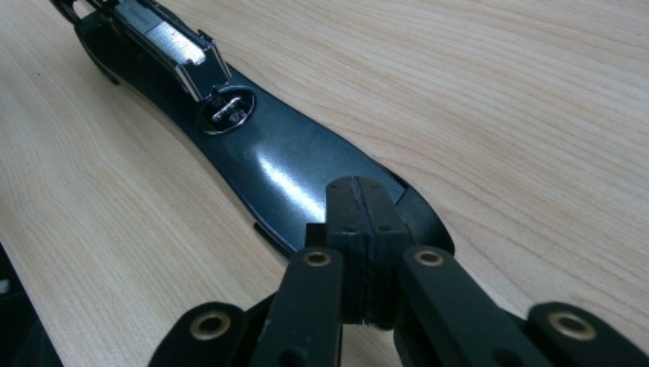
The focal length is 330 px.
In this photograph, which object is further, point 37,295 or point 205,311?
point 37,295

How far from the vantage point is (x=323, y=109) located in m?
0.161

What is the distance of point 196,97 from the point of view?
136 mm

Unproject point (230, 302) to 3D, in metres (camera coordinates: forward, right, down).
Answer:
(0.122, -0.034, 0.044)

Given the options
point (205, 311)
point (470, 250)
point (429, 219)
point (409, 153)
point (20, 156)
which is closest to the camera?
point (205, 311)

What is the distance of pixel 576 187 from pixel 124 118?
212mm

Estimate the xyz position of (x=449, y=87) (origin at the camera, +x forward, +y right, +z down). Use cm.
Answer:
(15.7, 6.0, -4.6)

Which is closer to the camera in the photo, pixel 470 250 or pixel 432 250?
pixel 432 250

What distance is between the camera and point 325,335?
0.169 ft

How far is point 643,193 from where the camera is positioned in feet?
0.397

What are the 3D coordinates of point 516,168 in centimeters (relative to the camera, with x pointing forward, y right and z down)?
(13.2, 7.8, -0.6)

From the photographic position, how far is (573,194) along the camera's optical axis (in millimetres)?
124

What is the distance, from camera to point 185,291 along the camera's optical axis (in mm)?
126

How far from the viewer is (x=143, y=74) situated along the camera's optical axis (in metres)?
0.165

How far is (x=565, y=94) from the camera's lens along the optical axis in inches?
5.76

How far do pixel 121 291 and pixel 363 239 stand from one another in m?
0.108

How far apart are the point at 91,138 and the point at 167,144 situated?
0.046 m

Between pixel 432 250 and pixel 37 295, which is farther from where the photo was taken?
pixel 37 295

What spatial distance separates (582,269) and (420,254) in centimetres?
7.9

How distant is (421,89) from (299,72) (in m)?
0.063

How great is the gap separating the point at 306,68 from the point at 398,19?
0.197 feet

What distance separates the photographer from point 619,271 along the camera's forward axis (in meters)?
0.110

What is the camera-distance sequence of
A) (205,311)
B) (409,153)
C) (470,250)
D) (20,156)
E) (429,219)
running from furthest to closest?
(20,156) > (409,153) > (470,250) > (429,219) > (205,311)
